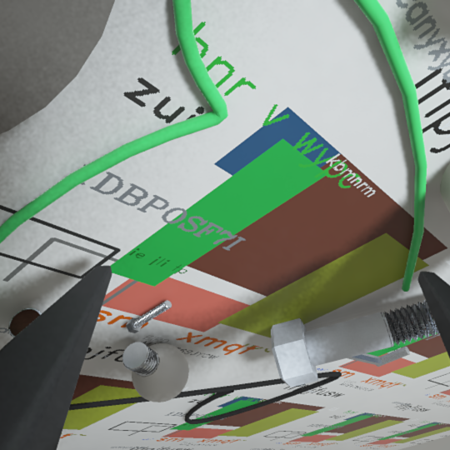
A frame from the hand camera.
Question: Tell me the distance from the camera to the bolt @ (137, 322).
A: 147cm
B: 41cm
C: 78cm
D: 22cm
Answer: D: 22cm

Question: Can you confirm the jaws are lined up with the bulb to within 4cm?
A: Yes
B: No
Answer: B: No

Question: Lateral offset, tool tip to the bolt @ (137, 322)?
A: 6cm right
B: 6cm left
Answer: B: 6cm left

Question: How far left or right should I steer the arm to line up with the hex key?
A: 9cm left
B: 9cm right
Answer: B: 9cm right

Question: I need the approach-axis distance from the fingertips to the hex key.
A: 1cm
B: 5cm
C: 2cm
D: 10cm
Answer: D: 10cm

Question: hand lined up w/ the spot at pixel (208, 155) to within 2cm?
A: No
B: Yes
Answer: A: No

